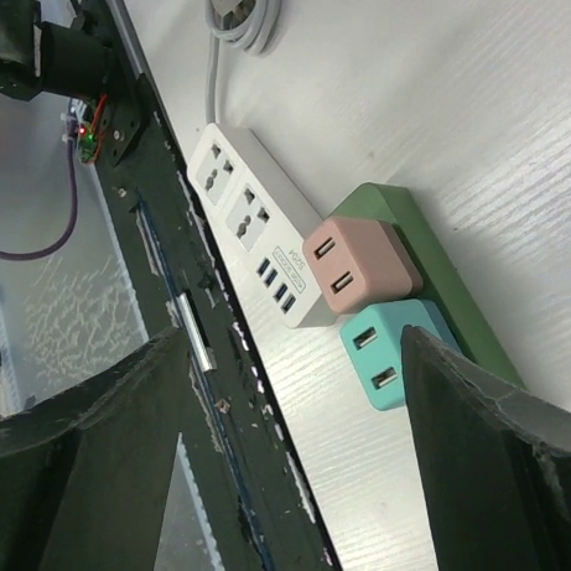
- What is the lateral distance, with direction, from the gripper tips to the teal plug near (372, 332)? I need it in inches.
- 1.3 inches right
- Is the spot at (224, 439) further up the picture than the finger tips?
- No
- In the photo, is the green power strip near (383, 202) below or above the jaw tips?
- Above
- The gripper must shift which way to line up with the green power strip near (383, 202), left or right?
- Right
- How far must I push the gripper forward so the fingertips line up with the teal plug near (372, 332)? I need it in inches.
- 1.6 inches
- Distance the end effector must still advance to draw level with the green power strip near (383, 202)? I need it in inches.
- 4.7 inches
